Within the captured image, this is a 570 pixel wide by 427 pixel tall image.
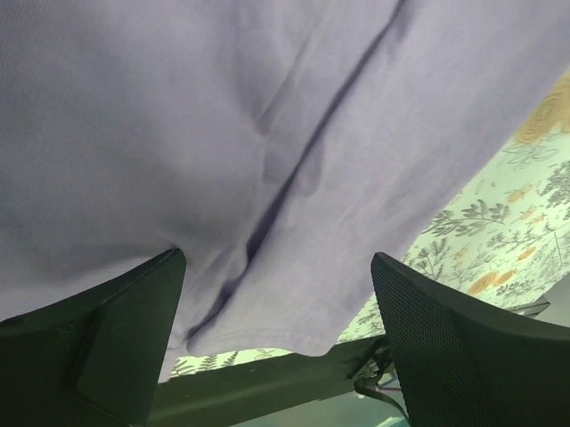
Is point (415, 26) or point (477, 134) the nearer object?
point (415, 26)

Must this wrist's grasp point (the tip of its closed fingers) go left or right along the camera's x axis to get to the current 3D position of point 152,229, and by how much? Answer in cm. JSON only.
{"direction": "left", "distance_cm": 5.2}

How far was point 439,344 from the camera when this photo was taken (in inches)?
3.36

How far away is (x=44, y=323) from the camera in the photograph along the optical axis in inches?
2.81

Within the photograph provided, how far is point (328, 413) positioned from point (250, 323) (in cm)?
31.1

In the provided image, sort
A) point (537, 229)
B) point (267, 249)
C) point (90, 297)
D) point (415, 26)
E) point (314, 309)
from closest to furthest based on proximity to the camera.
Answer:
point (90, 297), point (415, 26), point (267, 249), point (314, 309), point (537, 229)

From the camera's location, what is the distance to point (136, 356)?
103 millimetres

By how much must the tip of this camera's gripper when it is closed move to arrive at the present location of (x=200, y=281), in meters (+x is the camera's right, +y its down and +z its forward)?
(-0.039, 0.016, 0.034)

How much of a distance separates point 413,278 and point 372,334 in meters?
0.25

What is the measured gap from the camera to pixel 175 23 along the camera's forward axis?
102 mm

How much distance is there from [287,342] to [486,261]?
0.21 metres

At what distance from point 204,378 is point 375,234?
0.534 ft

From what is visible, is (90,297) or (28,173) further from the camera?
(28,173)

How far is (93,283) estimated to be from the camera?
15.5 centimetres

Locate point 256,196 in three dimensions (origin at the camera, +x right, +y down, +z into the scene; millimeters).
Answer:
(-10, -9, 160)

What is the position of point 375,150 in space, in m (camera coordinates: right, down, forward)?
(0.048, -0.032, 0.171)

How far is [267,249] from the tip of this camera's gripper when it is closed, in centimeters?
3.9

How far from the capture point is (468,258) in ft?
1.01

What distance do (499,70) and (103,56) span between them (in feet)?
0.57

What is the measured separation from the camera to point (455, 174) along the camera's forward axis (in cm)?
21.3

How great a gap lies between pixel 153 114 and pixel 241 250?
0.278 ft

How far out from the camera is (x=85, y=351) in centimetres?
7.7

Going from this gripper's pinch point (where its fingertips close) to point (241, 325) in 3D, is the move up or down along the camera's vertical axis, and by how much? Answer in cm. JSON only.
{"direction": "down", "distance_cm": 5.3}

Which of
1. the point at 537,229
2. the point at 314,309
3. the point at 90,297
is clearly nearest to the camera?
the point at 90,297

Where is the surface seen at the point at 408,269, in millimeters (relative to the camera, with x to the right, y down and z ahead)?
(45, 18, 120)

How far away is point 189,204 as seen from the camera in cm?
14.7

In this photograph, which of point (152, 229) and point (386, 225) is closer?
point (152, 229)
